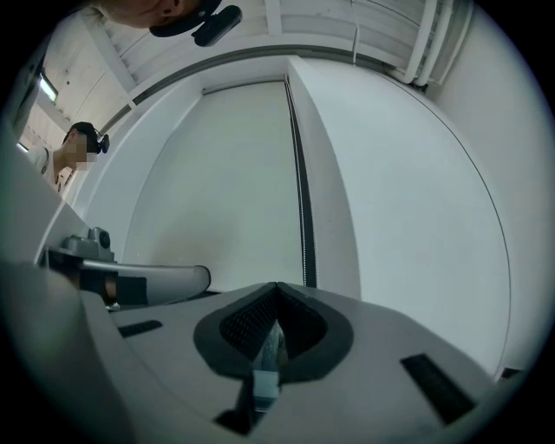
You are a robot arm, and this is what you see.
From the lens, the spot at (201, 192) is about 41.3cm away.
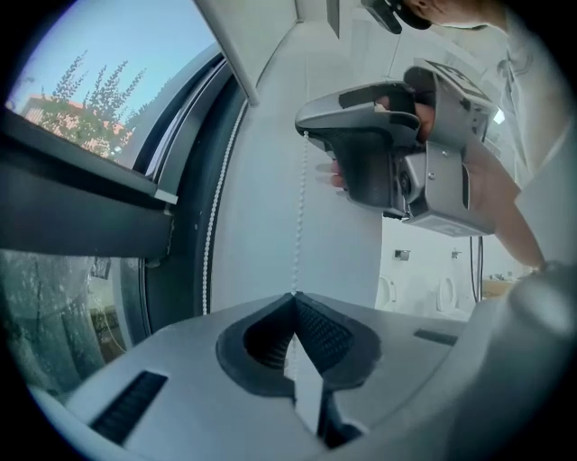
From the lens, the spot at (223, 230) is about 18.7cm away.
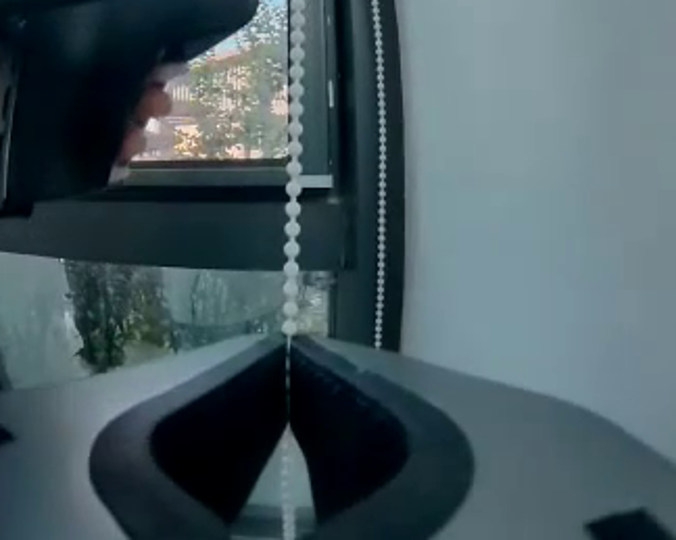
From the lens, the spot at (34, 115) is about 6.7cm away.
